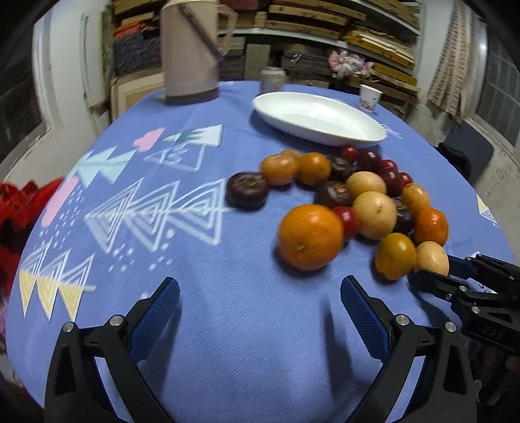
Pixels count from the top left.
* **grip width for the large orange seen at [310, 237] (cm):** 4.6
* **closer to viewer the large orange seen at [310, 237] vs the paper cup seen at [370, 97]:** large orange
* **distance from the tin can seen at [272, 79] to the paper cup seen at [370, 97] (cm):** 31.6
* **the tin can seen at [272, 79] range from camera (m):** 0.414
